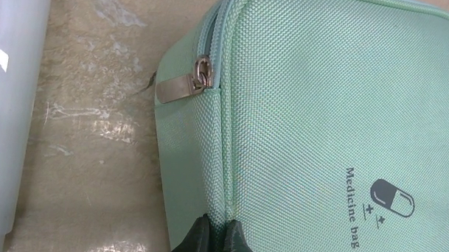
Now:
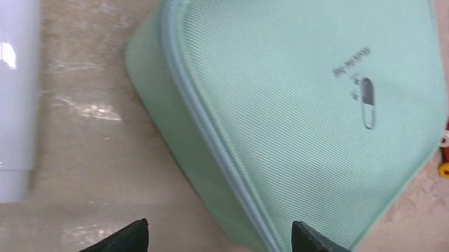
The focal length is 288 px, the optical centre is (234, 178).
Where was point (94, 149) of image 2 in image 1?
[88, 206]
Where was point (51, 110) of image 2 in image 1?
[42, 161]
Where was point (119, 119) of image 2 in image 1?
[121, 172]
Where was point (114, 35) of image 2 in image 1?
[124, 78]
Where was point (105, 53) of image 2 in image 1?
[112, 98]
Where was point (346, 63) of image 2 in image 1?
moved
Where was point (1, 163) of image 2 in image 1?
out of view
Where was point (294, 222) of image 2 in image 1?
on the gripper
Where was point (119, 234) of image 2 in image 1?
on the gripper
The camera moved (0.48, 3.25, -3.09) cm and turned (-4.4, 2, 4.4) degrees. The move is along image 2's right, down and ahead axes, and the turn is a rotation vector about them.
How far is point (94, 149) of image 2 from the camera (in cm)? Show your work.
Match in image 1: (88, 206)
Lens distortion: small
With the camera's turn undone = (88, 206) rotated by (4.4, -2, -4.4) degrees = (78, 196)
Disparity in y = 196 - 149 = 47 px
Pixels from centre = 196 - 178 = 18 px
Depth = (focal length × move down - pixels from centre × move ahead) / disparity = (288 × 3.25 - 18 × (-3.09)) / 47 = (936 - (-55.62)) / 47 = 991.62 / 47 = 21.1 cm
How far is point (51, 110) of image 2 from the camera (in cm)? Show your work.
Match in image 1: (42, 161)
Lens distortion: small
With the camera's turn undone = (42, 161) rotated by (4.4, -2, -4.4) degrees = (24, 154)
Disparity in y = 154 - 110 = 44 px
Pixels from centre = 154 - 178 = -24 px
Depth = (focal length × move down - pixels from centre × move ahead) / disparity = (288 × 3.25 - (-24) × (-3.09)) / 44 = (936 - 74.16) / 44 = 861.84 / 44 = 19.6 cm
